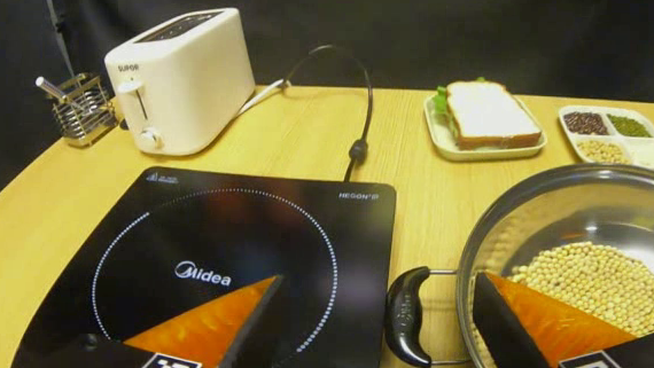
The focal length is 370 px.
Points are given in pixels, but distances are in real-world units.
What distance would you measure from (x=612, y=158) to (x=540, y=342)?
36.2 centimetres

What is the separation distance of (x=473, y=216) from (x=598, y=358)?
0.269m

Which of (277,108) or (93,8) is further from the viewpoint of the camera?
(93,8)

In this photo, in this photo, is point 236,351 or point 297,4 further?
point 297,4

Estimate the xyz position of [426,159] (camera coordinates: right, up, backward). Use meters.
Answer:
(0.111, 0.030, -0.401)

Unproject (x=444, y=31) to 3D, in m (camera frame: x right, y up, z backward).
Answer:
(0.188, 0.281, -0.526)

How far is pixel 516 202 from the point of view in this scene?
25.3 cm

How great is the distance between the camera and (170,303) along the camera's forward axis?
22.7 cm

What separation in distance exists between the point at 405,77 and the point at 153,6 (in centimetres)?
51.5

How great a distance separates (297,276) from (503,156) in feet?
0.903

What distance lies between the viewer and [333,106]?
0.519m

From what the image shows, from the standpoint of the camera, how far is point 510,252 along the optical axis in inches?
9.97

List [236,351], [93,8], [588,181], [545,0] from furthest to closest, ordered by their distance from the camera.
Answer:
[93,8]
[545,0]
[588,181]
[236,351]

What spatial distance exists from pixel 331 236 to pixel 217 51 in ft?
1.036

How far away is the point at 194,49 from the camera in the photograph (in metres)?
0.378

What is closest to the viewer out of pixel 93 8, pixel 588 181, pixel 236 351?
pixel 236 351

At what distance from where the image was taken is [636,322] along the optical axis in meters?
0.183

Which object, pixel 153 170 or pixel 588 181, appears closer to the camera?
pixel 588 181

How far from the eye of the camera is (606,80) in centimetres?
51.3

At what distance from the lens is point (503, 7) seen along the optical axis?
0.474 m

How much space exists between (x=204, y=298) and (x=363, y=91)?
1.411ft

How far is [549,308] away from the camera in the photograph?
0.363 ft

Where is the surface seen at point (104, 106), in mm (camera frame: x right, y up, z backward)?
(-353, 118, -486)
